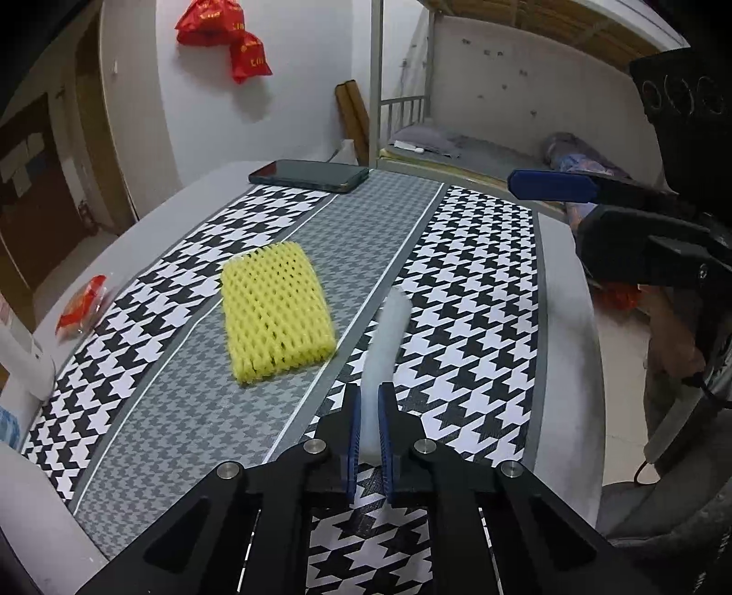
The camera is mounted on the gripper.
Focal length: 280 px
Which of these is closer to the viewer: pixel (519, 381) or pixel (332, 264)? pixel (519, 381)
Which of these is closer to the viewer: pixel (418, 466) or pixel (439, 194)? pixel (418, 466)
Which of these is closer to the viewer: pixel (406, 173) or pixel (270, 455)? pixel (270, 455)
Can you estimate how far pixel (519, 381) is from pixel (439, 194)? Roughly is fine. approximately 254 millimetres
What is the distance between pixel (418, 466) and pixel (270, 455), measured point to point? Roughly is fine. approximately 89 millimetres
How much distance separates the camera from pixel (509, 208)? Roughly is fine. approximately 311 millimetres
